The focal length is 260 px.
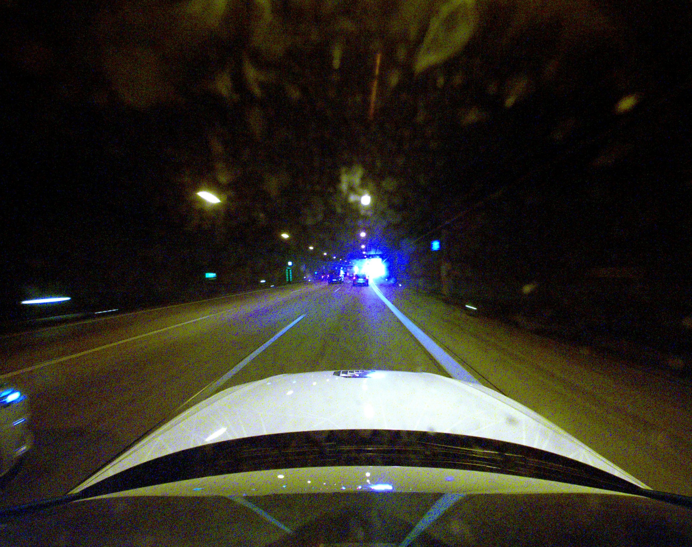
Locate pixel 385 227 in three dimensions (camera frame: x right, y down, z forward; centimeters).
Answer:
(282, -365, 2132)

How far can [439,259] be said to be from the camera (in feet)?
54.2

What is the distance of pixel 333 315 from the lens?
9.39 metres

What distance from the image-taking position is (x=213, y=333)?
6834 mm

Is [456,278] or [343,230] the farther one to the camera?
[343,230]

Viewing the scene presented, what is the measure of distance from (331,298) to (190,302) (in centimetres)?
808

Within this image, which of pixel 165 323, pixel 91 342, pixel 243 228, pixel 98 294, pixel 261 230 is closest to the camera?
pixel 91 342

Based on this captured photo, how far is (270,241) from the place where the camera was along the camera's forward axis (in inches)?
1003

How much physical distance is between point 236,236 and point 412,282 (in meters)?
16.6

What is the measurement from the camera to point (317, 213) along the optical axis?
15.2m

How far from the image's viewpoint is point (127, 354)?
512 centimetres

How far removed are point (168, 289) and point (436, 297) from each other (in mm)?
15155

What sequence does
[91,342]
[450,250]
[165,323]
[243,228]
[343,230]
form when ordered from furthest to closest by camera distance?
[343,230] → [243,228] → [450,250] → [165,323] → [91,342]

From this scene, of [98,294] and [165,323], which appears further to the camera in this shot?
[98,294]

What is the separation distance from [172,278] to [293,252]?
23672 mm

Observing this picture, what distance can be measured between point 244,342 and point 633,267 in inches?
316

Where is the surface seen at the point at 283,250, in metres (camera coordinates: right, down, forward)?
(-8.89, -2.88, 34.45)

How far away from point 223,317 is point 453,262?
11.4 m

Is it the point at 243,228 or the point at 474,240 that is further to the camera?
the point at 243,228

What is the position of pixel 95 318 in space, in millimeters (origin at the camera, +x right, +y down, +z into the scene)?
(-9452, 1709, 9573)

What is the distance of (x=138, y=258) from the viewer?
1295cm

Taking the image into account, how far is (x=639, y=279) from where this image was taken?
4.81 m

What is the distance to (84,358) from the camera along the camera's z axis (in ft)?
16.0
